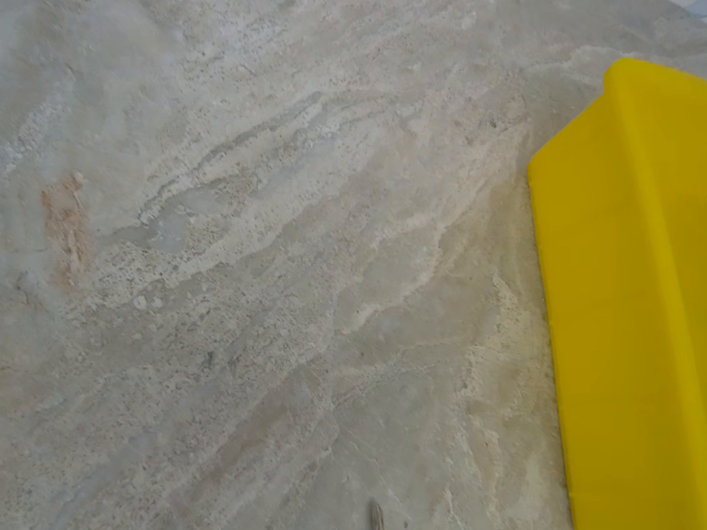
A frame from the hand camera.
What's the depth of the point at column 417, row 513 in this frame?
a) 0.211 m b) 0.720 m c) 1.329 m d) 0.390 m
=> a) 0.211 m
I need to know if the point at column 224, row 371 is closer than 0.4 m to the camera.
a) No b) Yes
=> b) Yes
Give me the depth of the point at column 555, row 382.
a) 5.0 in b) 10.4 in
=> b) 10.4 in
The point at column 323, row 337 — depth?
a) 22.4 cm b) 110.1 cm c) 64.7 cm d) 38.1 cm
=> a) 22.4 cm
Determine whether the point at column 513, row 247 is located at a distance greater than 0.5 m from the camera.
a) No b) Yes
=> a) No
